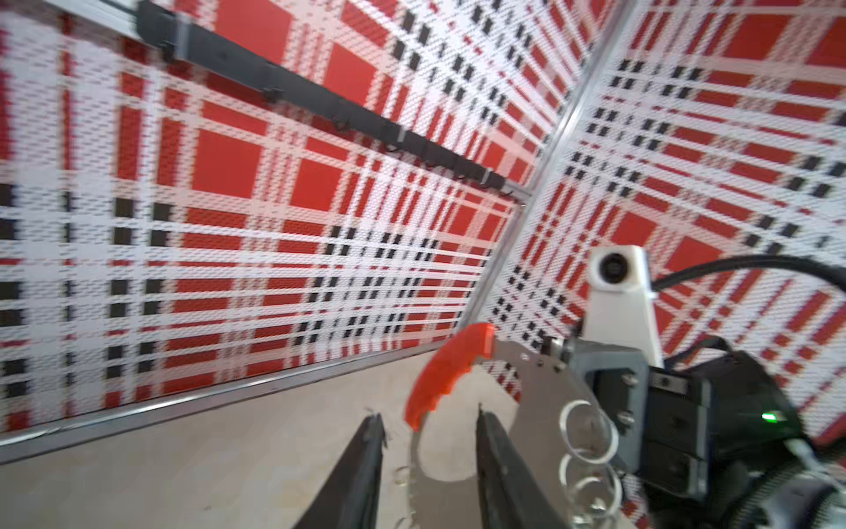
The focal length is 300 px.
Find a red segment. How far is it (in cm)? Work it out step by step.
Pixel: (350, 72)
Opposite edges: (328, 64), (370, 84)
Size in pixels = √((370 - 328)² + (84 - 64)²) = 47 px
True size ≈ 5.8 cm
Distance from the camera = focal length · true size / size in pixels = 300 · 5.8 / 47 = 37.0 cm
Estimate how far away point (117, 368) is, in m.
0.41
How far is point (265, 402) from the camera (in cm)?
49.5
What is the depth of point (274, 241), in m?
0.46
